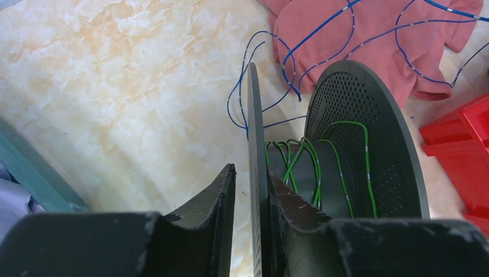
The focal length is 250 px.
Q1. Which edge of the photo, right or left, is the red plastic bin at (x=455, y=135) nearer to?
[1] right
[2] left
A1. [1] right

Q2. Would the test x < width / 2 evaluate to true for the red plastic bin at (x=455, y=135)?
[1] no
[2] yes
A2. [1] no

